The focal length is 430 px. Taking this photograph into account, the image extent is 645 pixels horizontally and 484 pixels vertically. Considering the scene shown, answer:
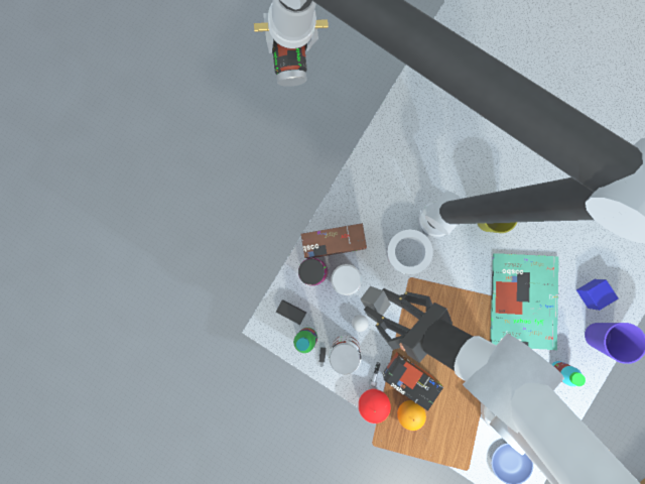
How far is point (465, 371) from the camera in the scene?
0.618m

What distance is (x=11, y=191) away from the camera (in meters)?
2.078

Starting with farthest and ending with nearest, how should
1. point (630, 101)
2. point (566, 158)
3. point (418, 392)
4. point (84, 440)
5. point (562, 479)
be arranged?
point (84, 440) > point (630, 101) > point (418, 392) > point (562, 479) > point (566, 158)

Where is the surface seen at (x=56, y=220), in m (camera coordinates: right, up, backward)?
(-1.263, 0.103, -2.051)

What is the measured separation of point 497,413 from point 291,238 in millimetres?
1472

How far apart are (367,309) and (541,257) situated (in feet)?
1.878

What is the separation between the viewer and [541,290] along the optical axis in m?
1.089

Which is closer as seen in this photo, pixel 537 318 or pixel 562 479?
pixel 562 479

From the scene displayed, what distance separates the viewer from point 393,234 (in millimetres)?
1136

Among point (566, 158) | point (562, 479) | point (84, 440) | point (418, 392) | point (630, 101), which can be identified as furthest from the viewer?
point (84, 440)

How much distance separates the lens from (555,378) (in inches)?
22.00

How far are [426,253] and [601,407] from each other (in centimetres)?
135.0

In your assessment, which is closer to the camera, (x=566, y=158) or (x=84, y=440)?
(x=566, y=158)

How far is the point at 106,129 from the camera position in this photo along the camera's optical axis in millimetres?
2062

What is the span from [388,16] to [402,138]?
701 mm

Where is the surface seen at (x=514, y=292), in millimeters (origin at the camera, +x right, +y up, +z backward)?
(487, -129, -1093)

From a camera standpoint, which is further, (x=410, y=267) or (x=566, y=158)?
(x=410, y=267)

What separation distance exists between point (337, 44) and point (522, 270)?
1.414 metres

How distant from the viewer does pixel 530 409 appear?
532mm

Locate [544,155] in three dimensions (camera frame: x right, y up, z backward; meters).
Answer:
(0.223, 0.087, -0.433)

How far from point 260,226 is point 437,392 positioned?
46.47 inches

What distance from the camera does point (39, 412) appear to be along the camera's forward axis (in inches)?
78.54

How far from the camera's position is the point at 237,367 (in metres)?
1.941
